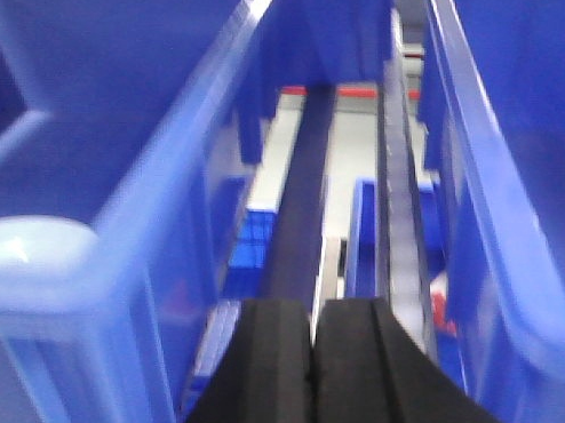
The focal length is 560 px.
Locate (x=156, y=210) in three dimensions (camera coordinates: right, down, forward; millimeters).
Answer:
(-52, 0, 238)

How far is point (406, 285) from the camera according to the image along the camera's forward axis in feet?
1.446

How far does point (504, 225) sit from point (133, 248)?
0.142m

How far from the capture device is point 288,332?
10.3 centimetres

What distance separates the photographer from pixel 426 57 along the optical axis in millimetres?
545

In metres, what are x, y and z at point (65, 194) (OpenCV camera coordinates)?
(-0.204, -0.016, 0.551)

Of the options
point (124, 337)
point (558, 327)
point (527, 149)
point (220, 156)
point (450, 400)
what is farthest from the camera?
point (527, 149)

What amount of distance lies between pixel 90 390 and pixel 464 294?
217 millimetres

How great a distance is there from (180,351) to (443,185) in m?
0.247

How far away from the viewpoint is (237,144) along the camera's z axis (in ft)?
1.590

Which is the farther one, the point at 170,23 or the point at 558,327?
the point at 170,23

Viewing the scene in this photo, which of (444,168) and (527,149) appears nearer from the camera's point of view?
(444,168)

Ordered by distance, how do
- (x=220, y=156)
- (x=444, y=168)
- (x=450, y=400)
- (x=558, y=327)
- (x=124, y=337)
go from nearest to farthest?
1. (x=450, y=400)
2. (x=558, y=327)
3. (x=124, y=337)
4. (x=220, y=156)
5. (x=444, y=168)

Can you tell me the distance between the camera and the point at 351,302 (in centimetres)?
11.4

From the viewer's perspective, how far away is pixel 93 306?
0.201m

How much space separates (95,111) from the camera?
679 millimetres

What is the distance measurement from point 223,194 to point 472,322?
198 mm

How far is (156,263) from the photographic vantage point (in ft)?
0.901

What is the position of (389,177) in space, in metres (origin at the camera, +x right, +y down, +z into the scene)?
(0.108, -0.034, 0.570)

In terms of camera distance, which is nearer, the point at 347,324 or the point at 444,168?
the point at 347,324

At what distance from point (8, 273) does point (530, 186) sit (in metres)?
0.458

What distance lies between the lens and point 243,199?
0.507 metres

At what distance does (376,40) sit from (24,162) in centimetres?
40.1
